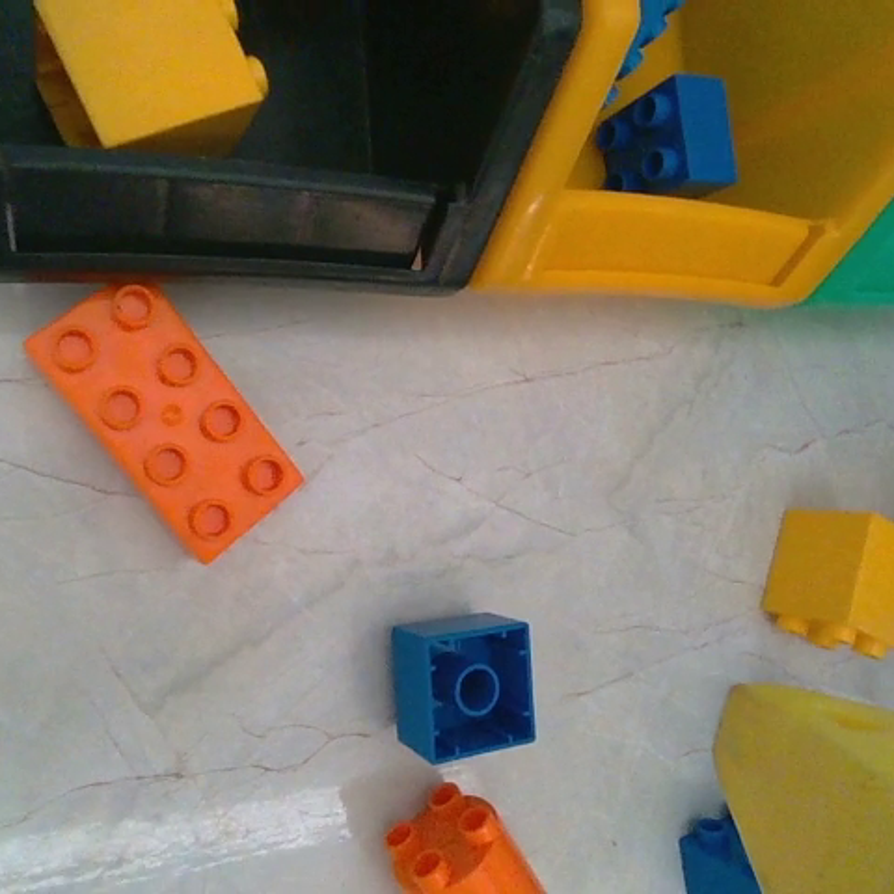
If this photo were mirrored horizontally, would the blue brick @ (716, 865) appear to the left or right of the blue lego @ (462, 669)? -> left
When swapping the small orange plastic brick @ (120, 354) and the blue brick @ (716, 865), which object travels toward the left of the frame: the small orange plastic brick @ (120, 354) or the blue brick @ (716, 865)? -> the blue brick
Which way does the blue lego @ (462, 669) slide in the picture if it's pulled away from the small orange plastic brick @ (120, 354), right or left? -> right
